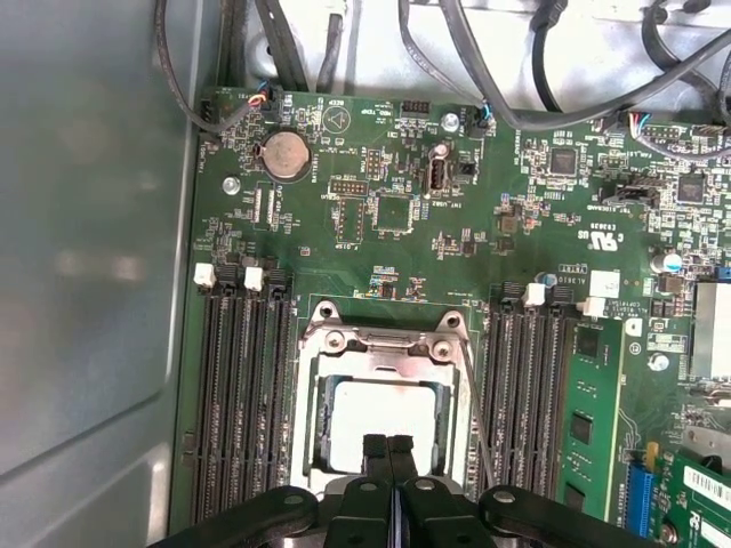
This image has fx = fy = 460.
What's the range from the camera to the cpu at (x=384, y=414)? I'd estimate 19.1 cm.
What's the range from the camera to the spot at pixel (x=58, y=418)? I'd estimate 12.4 cm.
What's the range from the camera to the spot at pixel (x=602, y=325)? I'd estimate 17.5 cm.
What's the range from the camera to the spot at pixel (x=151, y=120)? I'd estimate 16.3 cm.
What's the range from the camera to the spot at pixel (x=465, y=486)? I'd estimate 19.7 cm.
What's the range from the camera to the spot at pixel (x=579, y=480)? I'd estimate 18.0 cm.
